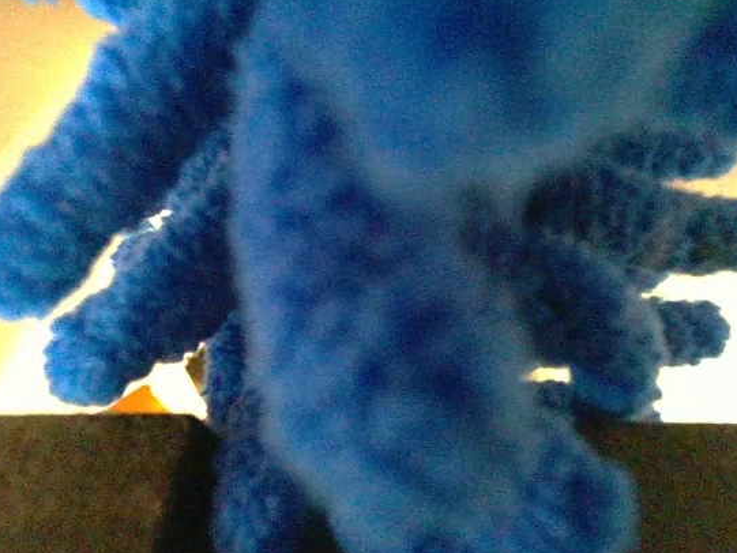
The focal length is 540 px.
Q: For this image, determine the depth of the surface at (10, 439).
A: 3.5 centimeters
Q: For this image, determine the depth of the surface at (76, 511).
A: 3.4 centimeters
Q: Would you say the surface at (124, 544) lies more than 2 centimeters from where the camera is? (yes/no)
A: yes
Q: What distance separates the surface at (76, 511) from the surface at (124, 544)?
A: 0.8 centimeters
Q: How far away from the viewer does the surface at (687, 497) sit?
A: 3.2 centimeters
Q: How far into the scene is the surface at (736, 447), counting from the camera?
A: 3.3 centimeters
Q: what is distance of the surface at (105, 544) to the camera
A: 3.7 centimeters
Q: Depth reading at the surface at (655, 546)?
A: 3.2 centimeters
